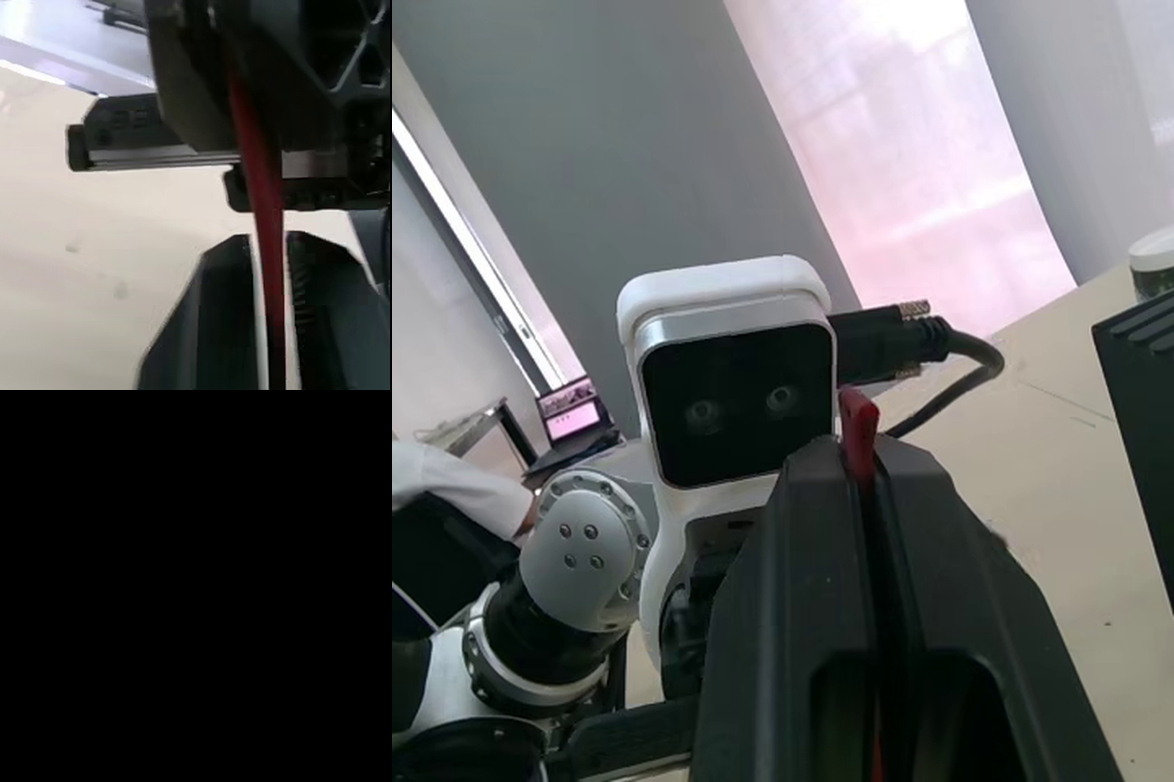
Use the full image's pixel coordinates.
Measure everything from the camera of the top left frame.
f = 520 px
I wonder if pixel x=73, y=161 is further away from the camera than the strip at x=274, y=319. Yes.
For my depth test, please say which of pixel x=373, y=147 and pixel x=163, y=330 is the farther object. Pixel x=373, y=147.
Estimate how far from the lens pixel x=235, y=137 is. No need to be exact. 70 mm.
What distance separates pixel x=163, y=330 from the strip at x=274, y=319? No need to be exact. 16 mm.
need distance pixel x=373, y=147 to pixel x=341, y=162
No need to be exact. 11 mm.
